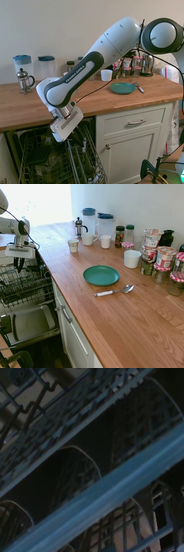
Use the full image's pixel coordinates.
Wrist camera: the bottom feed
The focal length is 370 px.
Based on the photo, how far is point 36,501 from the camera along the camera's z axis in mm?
268

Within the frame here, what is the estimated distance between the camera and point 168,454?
0.14m

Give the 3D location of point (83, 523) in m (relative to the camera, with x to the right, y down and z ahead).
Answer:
(-0.003, 0.026, 0.152)

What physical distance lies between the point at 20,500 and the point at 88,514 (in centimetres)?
11.9

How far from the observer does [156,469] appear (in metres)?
0.14

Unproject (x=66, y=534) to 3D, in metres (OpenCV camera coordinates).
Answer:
(-0.010, 0.031, 0.154)

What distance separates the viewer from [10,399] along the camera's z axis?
1.168ft

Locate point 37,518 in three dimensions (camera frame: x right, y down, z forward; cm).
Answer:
(-3.6, 4.0, 25.4)

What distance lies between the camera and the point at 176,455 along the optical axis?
0.460 ft

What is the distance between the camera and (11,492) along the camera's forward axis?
26.0 centimetres

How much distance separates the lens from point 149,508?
26.1 centimetres

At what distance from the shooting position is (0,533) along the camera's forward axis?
1.017 feet

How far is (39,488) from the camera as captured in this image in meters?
0.28
